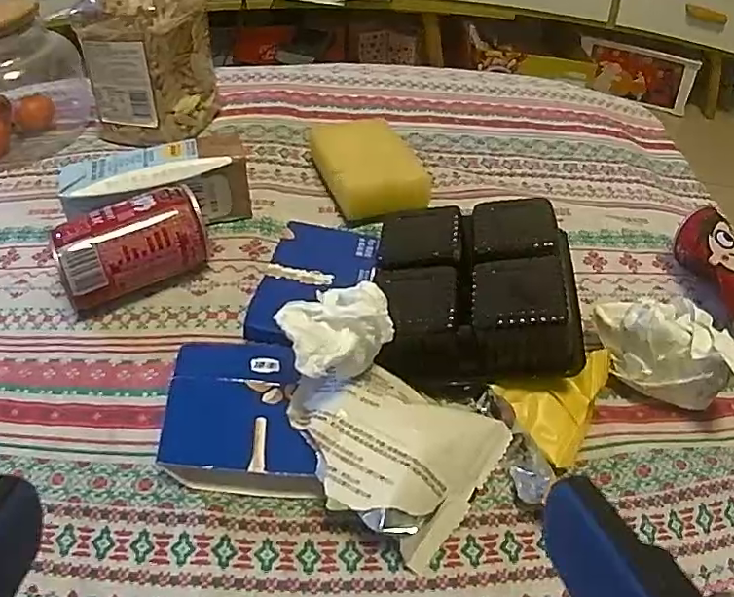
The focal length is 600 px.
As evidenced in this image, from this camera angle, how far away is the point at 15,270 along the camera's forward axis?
33.8cm

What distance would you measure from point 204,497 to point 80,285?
0.133 meters

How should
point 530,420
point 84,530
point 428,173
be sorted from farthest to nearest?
point 428,173
point 530,420
point 84,530

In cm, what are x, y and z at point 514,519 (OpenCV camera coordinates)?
(6.8, 9.8, 25.2)

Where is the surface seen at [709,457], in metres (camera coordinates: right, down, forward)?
(0.182, 0.080, 0.269)

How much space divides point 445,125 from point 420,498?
1.156 ft

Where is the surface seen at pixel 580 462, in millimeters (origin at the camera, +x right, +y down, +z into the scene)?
(106, 78, 272)

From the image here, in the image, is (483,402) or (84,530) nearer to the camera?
(84,530)

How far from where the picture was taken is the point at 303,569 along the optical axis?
0.228 metres

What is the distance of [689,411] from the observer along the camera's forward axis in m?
0.299

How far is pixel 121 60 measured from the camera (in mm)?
391

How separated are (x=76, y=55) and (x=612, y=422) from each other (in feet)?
1.565

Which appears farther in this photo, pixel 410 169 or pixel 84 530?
pixel 410 169

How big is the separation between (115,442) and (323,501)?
10.2 cm

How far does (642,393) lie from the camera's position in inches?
12.08

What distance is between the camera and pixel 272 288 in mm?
310

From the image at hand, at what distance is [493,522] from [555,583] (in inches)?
1.60

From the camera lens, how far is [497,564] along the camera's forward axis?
234 mm

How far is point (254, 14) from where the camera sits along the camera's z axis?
113.4 cm

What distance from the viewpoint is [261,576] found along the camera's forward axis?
0.728 ft

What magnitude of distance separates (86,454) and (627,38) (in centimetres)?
138.7

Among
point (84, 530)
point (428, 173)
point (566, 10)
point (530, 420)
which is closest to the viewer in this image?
point (84, 530)

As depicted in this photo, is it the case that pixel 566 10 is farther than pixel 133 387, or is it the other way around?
pixel 566 10
